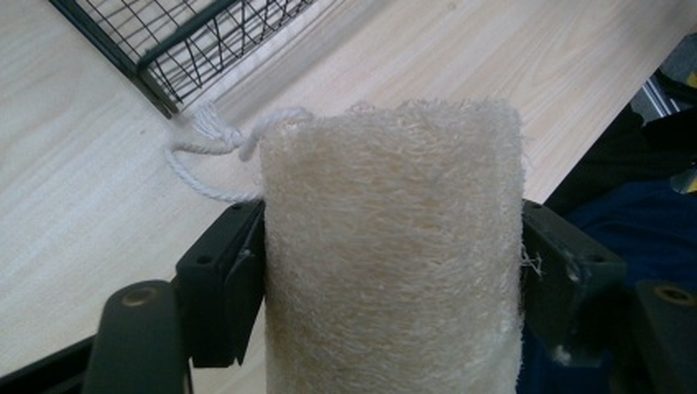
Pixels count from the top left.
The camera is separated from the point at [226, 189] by 0.198 m.
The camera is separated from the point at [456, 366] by 0.070 m.
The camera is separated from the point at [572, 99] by 0.271 m.
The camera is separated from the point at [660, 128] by 0.471 m.
